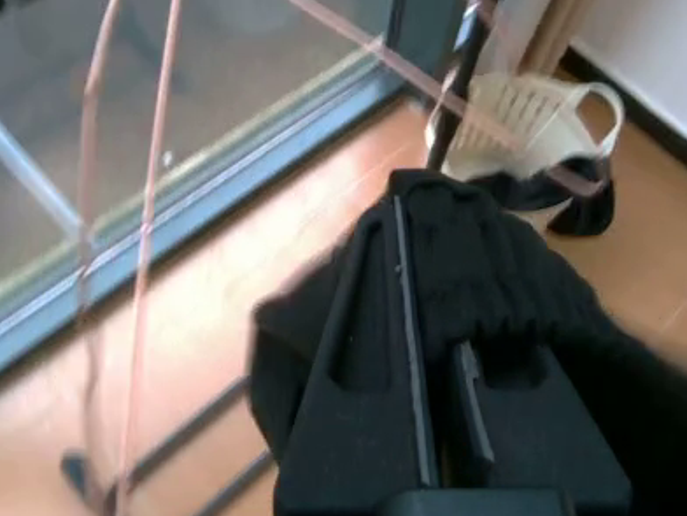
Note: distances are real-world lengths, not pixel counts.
**Question:** distance pixel (496, 78) and pixel (102, 204)
Round it.
**Answer:** Roughly 0.9m.

**Question:** In terms of distance to the camera, which is greater: pixel (32, 302) or pixel (358, 99)?
**Answer:** Pixel (358, 99).

**Question:** I'd like to know which is nearer the camera: pixel (102, 204) or pixel (370, 67).
**Answer:** Pixel (102, 204).

